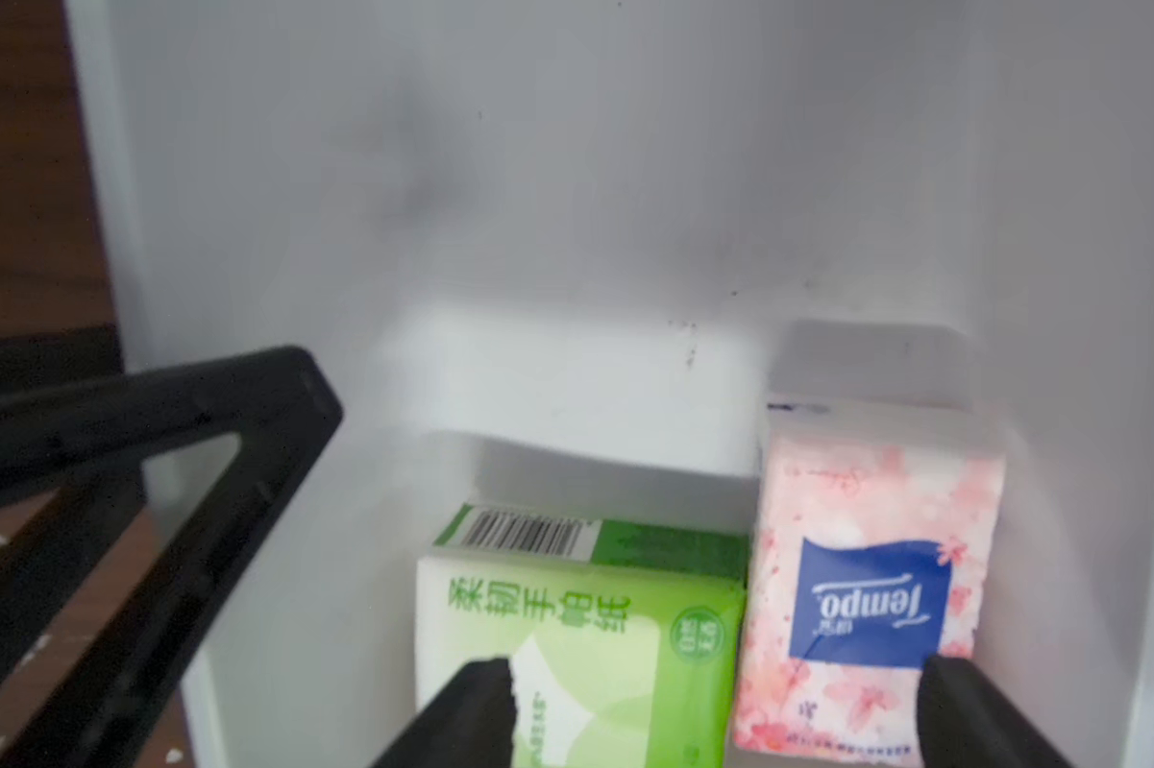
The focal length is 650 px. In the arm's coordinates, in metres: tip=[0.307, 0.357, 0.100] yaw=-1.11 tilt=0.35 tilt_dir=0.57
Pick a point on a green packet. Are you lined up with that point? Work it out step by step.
Green packet: at (604, 602)
Where the gripper would land: (706, 507)
Offset right in the picture ≈ -0.022 m
Offset up in the picture ≈ -0.011 m
Picture right, in the arm's axes = (cos(yaw), sin(yaw)) = (cos(-1.11), sin(-1.11)) = (0.445, -0.896)
Picture up, in the arm's axes = (-sin(yaw), cos(yaw)) = (0.896, 0.445)
Move = offset right · picture right + offset up · picture up = -0.022 · (0.445, -0.896) + (-0.011) · (0.896, 0.445) = (-0.020, 0.015) m
Goal = tip + move = (0.307, 0.357) + (-0.020, 0.015) = (0.287, 0.372) m
Distance to move = √((-0.020)² + 0.015²) = 0.025 m
Lined up (within 0.02 m)? 0.025 ≥ 0.02, so no
